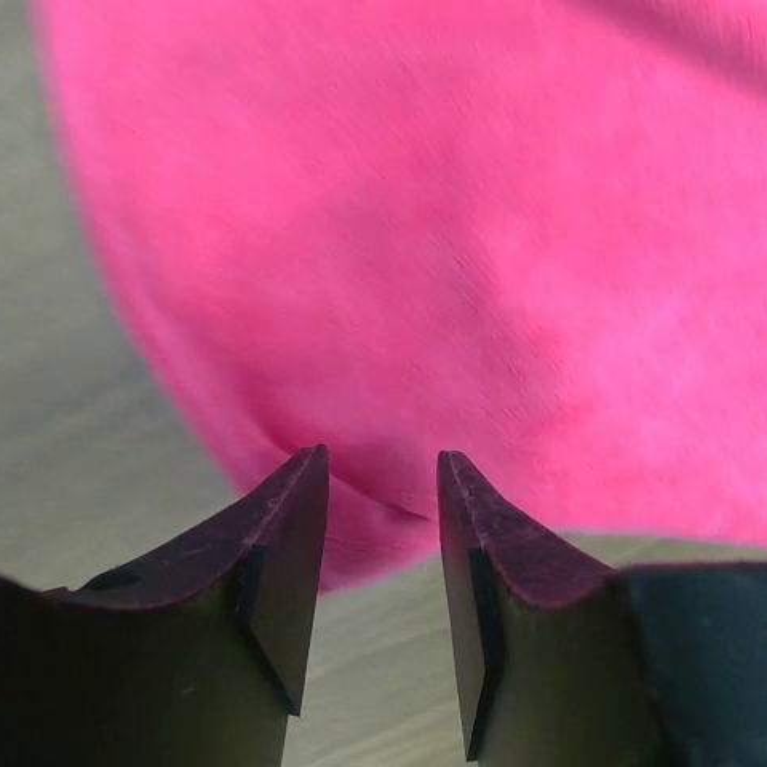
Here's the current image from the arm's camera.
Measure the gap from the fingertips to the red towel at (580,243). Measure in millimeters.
Approximately 83 millimeters.

